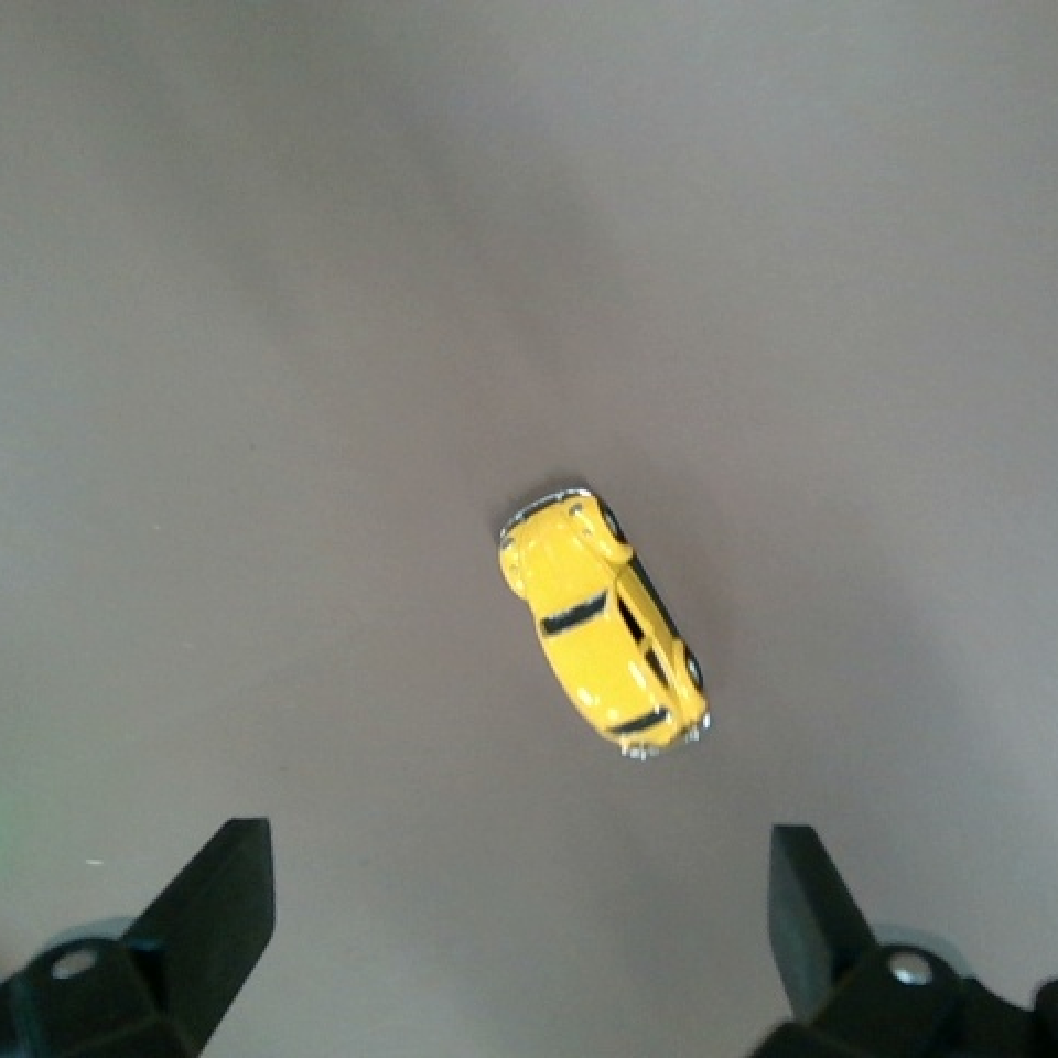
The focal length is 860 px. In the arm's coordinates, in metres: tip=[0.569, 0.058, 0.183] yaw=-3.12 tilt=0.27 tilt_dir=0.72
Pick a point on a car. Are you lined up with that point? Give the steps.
Car: pixel (602, 627)
Spot straight below the gripper: (649, 554)
Gap right in the image ≈ -0.012 m
Gap up in the image ≈ -0.019 m
Image right, in the arm's axes = (cos(yaw), sin(yaw)) = (cos(-3.12), sin(-3.12)) = (-1.000, -0.022)
Image up, in the arm's axes = (-sin(yaw), cos(yaw)) = (0.022, -1.000)
Move = gap right * image right + gap up * image up = -0.012 * (-1.000, -0.022) + (-0.019) * (0.022, -1.000) = (0.012, 0.019) m
New position = tip + move = (0.569, 0.058) + (0.012, 0.019) = (0.581, 0.077) m
Length of the move = sqrt(0.012^2 + 0.019^2) = 0.022 m
Lined up (within 0.02 m)? 0.022 >= 0.02, so no
